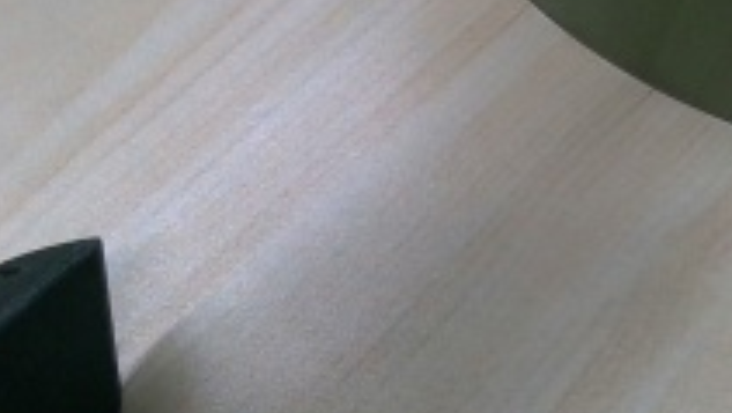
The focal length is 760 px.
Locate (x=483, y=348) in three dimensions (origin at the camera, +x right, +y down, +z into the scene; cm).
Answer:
(1.6, 1.9, 9.9)

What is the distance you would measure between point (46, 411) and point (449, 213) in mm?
58

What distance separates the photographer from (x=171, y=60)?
124 mm

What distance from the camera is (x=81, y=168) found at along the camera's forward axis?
11.5cm

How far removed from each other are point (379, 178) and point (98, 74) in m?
0.05

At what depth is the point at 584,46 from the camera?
12.1 cm

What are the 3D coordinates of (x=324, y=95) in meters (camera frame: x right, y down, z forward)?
(-0.006, -0.017, 0.119)

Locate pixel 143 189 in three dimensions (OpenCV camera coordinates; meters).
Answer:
(-0.033, -0.003, 0.113)

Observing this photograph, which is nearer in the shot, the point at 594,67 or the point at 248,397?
the point at 248,397

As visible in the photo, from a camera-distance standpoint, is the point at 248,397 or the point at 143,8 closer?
the point at 248,397

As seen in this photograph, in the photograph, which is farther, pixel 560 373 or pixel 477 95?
pixel 477 95

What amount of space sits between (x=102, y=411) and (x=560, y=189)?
0.223ft

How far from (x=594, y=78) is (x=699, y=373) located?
1.91 inches

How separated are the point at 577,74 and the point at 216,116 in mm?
57

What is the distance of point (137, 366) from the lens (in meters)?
0.10

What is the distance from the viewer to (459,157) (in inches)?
4.44

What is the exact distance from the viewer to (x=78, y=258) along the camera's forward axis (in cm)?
7.9

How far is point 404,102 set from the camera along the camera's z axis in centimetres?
11.8

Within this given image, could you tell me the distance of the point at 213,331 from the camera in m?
0.10

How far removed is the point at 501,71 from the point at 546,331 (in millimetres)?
43

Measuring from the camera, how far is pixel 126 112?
120 mm
